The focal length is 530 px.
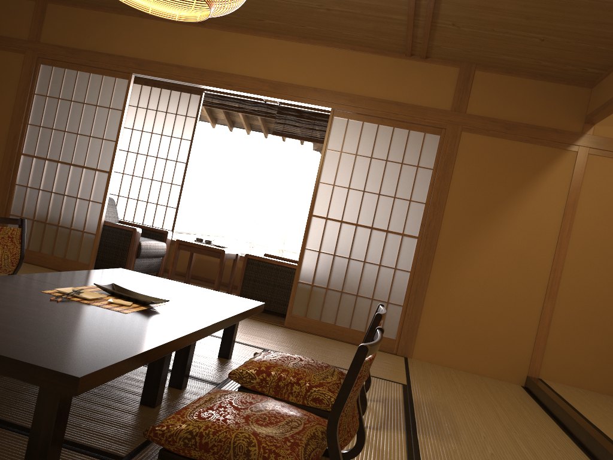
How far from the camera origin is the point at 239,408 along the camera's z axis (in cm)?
194

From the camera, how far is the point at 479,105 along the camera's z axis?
439 centimetres

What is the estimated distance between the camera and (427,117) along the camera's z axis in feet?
14.6

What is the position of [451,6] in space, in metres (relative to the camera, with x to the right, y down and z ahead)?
(0.96, -1.54, 3.49)

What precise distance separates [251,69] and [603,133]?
9.74ft

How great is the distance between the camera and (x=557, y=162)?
14.1ft

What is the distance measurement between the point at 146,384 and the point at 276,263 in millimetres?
2850

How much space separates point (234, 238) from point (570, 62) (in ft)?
29.5

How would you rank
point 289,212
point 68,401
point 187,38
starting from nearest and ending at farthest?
1. point 68,401
2. point 187,38
3. point 289,212

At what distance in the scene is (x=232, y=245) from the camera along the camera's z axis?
9362mm

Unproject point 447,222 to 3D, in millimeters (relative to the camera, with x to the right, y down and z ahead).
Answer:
(1173, -151, 4414)

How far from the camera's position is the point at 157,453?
5.95 feet

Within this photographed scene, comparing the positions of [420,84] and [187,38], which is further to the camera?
[187,38]

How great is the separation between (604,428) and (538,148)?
2.20m

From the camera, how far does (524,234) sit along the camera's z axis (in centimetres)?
432

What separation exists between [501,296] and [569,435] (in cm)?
139

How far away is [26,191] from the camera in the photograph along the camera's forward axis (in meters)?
5.08

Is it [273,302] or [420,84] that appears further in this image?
[273,302]

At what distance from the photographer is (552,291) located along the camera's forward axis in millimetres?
4263

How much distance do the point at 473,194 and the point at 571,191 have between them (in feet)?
2.48

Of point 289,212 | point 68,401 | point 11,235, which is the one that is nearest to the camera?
point 68,401

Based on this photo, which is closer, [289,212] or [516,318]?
[516,318]

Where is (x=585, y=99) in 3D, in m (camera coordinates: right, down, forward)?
(2.24, -1.13, 4.26)
